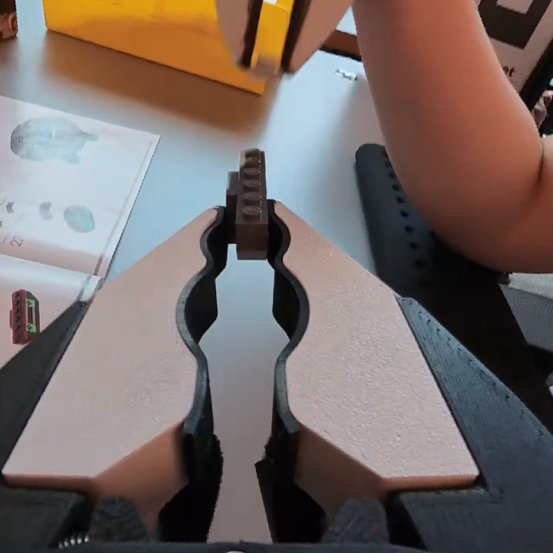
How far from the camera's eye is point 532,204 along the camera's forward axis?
33.8 cm

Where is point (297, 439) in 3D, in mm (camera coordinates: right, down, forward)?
(3, 24, 72)

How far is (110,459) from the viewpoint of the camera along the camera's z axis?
2.62 inches

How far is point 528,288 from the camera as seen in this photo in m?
1.75

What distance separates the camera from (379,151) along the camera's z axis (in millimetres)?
489

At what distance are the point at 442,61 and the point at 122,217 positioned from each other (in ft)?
0.77

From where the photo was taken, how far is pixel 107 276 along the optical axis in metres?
0.30

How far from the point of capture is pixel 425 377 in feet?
0.27

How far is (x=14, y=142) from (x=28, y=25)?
25.4 cm

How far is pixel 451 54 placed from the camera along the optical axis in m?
0.27

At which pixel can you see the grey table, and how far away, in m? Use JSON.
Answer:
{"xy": [186, 108], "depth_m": 0.486}

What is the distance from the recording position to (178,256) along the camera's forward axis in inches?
4.22

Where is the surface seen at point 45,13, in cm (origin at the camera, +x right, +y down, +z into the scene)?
(-26.5, -30.2, 51.3)
